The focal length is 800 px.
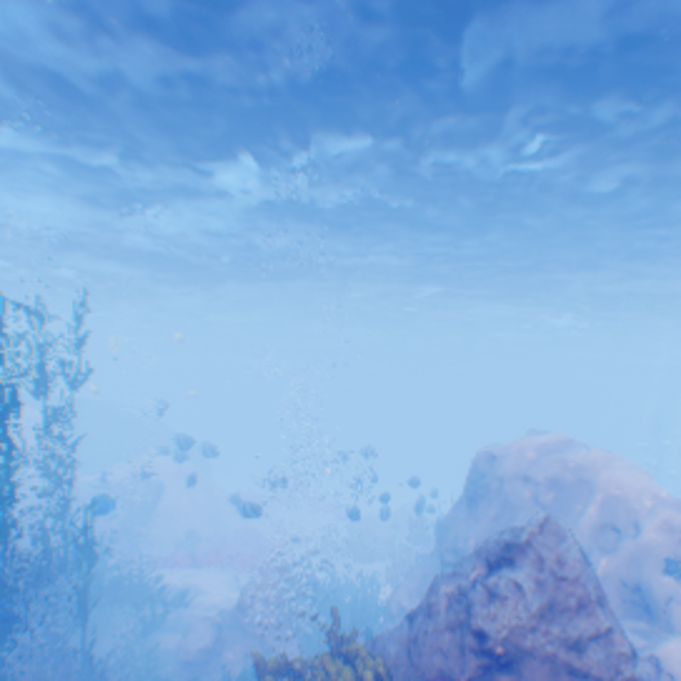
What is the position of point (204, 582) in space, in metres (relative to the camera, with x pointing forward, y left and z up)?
(25.45, 4.36, -7.89)

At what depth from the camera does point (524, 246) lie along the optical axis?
100ft

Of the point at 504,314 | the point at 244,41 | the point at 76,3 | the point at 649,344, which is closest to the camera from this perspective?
the point at 76,3

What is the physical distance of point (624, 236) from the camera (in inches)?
1114

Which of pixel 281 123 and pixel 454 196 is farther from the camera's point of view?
pixel 454 196

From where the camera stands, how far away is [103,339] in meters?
76.0

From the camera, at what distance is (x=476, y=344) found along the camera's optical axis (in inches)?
2630

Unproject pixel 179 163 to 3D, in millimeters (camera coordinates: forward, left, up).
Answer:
(22643, 4346, 4697)

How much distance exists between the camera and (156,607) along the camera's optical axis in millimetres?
21848

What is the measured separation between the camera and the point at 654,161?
67.3ft

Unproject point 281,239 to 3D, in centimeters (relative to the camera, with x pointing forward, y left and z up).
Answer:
(3117, 216, 371)

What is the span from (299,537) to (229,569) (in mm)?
9833

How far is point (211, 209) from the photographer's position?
2724 centimetres

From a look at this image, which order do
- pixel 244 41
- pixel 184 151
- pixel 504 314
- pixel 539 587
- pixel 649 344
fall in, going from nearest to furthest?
1. pixel 539 587
2. pixel 244 41
3. pixel 184 151
4. pixel 504 314
5. pixel 649 344

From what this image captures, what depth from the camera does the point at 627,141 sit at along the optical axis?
63.0 feet

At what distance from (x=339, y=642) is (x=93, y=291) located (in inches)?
1531

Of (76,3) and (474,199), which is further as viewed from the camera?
(474,199)

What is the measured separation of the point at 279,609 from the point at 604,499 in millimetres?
8175

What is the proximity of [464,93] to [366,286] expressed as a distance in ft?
79.0

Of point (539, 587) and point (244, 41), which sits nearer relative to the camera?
point (539, 587)

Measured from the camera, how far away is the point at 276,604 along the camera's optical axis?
19.2 metres

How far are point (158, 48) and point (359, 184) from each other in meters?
8.86

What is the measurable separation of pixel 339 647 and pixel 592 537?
7929 millimetres
